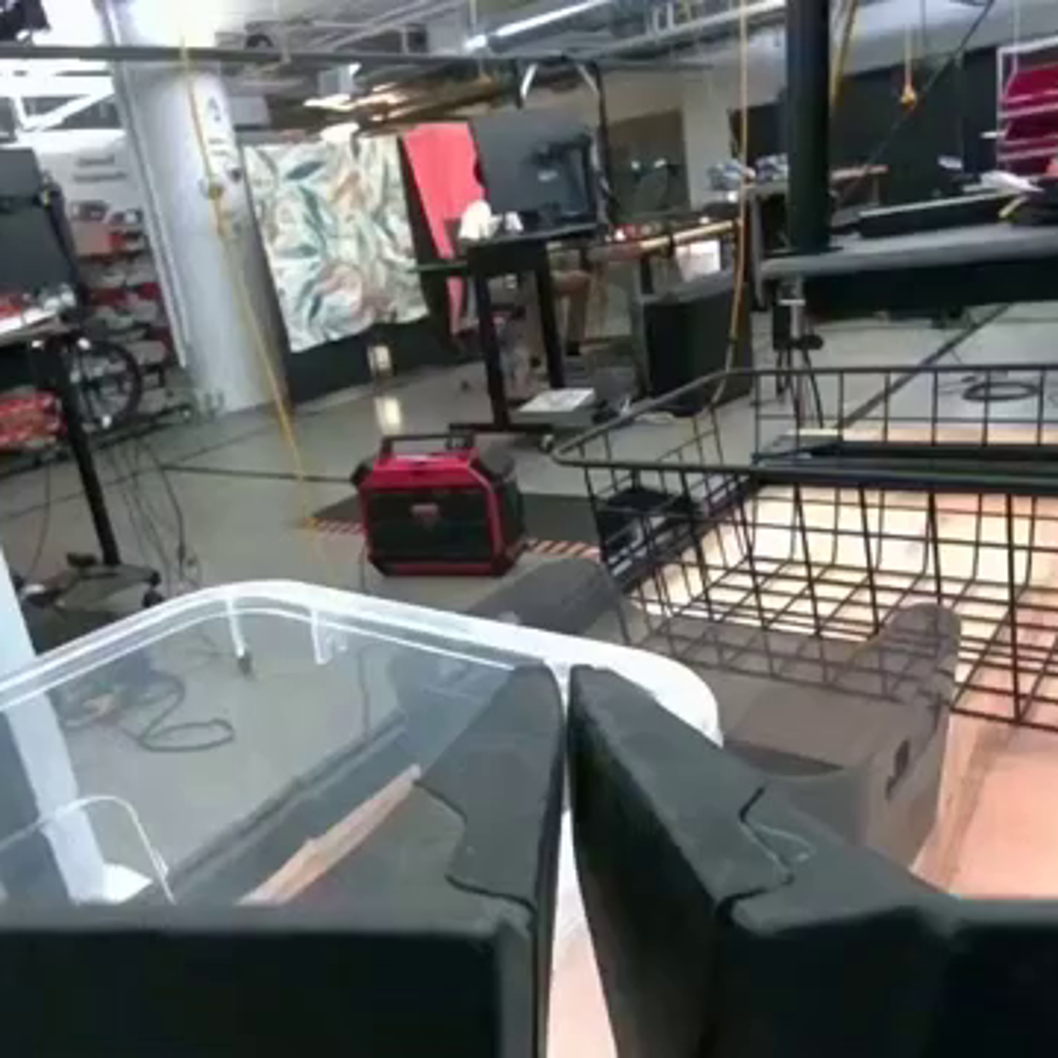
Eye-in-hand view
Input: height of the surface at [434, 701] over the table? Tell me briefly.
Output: The surface at [434, 701] is 4.7 inches above the table.
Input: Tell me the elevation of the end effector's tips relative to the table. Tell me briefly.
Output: The tool tip's height over the table is 7.5 inches.
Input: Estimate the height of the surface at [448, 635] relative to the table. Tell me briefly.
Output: The surface at [448, 635] is 5.5 inches above the table.
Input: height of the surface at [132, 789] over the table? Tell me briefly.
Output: Relative to the table, the height of the surface at [132, 789] is 3.7 inches.
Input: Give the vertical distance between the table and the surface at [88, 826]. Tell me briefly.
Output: Measured up from the table, the surface at [88, 826] is at 3.5 inches.
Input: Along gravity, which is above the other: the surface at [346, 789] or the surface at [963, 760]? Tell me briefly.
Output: Of the surface at [346, 789] and the surface at [963, 760], the surface at [346, 789] is higher.
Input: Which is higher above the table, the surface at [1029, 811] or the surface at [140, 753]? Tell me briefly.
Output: The one that's higher is the surface at [140, 753].
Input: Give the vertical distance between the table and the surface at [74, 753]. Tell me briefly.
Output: The surface at [74, 753] is 4.6 inches above the table.
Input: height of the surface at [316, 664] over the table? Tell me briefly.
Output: Measured up from the table, the surface at [316, 664] is at 4.7 inches.
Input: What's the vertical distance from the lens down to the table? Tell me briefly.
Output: The camera is 9.8 inches above the table.
